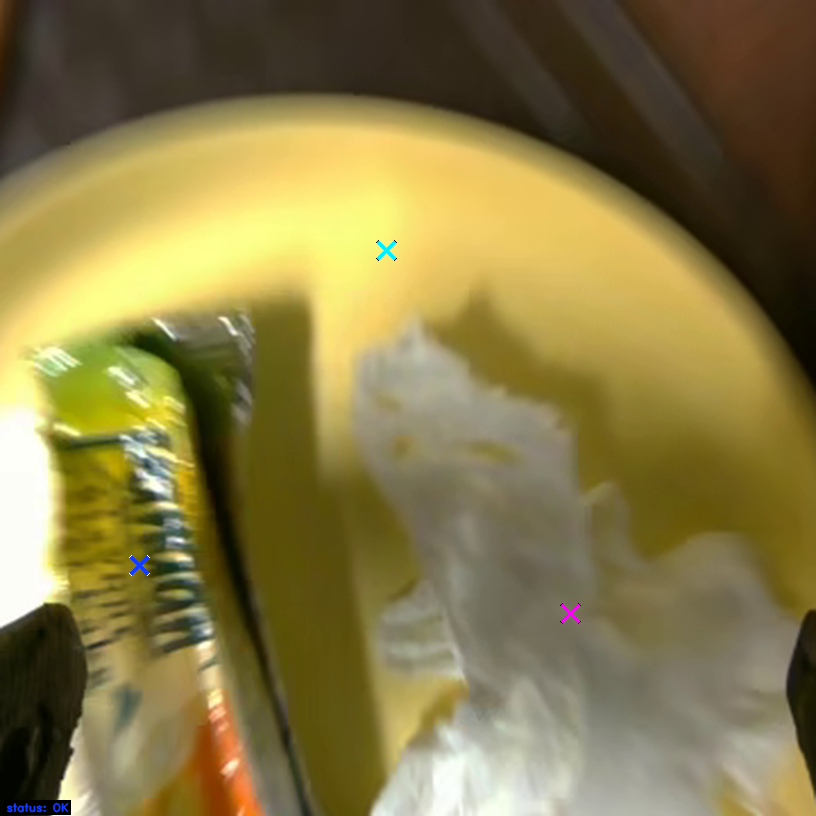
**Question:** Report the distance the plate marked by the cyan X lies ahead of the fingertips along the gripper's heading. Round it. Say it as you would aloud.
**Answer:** five centimetres

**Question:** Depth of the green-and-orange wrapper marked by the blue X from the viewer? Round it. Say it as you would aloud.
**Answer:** twelve centimetres

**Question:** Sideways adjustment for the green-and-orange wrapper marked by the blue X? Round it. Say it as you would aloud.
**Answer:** left five centimetres

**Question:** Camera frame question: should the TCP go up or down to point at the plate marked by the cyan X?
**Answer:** up

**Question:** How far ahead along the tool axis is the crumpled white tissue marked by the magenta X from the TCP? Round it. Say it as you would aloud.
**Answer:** three centimetres

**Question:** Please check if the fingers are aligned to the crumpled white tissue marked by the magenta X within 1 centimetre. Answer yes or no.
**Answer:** no

